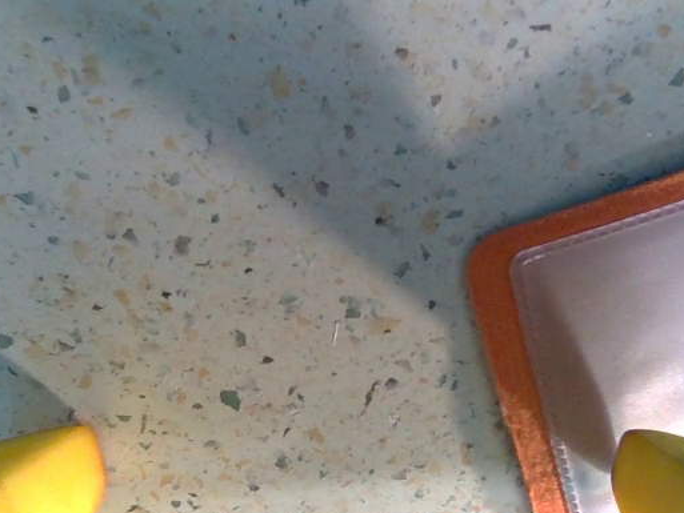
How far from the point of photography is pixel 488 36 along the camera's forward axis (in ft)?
0.256

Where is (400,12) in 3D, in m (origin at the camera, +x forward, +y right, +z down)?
(0.076, 0.009, -0.036)

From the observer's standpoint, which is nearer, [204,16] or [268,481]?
[204,16]

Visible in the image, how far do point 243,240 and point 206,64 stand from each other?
27 millimetres

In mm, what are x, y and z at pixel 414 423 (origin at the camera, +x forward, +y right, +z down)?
(95, 13, 31)

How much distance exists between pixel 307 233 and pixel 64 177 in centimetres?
3.8

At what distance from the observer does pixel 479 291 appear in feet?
0.288

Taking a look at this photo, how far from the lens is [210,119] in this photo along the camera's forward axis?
0.260ft

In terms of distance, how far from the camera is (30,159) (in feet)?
0.261

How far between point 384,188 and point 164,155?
0.035 metres

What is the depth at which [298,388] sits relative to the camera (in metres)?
0.092

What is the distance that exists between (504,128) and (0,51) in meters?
0.076

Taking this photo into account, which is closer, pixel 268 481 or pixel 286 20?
pixel 286 20

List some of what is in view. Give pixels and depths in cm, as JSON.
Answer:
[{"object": "card holder", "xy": [667, 295], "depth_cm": 8.7}]

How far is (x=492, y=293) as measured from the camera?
8.8cm

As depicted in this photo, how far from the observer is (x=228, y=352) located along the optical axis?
8.9 cm

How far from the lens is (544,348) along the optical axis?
0.089 metres
